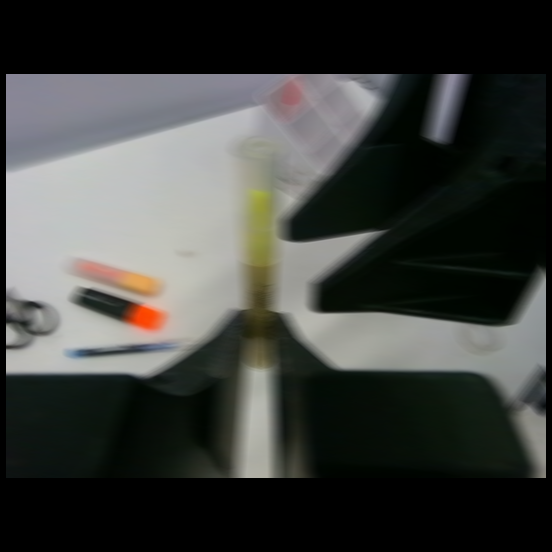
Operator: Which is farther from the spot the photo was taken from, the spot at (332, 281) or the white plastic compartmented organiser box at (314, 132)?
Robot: the white plastic compartmented organiser box at (314, 132)
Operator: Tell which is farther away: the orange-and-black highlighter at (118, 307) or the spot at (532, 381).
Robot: the spot at (532, 381)
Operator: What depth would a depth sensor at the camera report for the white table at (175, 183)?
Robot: around 0.538 meters
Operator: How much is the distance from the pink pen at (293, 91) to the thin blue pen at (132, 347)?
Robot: around 0.458 meters
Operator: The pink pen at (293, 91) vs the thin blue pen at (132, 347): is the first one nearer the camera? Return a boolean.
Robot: false
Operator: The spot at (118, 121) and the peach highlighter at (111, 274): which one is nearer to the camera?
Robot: the peach highlighter at (111, 274)
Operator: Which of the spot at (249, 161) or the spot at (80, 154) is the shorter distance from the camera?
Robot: the spot at (249, 161)
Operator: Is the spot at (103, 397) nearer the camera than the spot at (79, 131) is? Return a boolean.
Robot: true
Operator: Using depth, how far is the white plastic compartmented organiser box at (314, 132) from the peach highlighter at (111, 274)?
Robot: around 0.403 meters
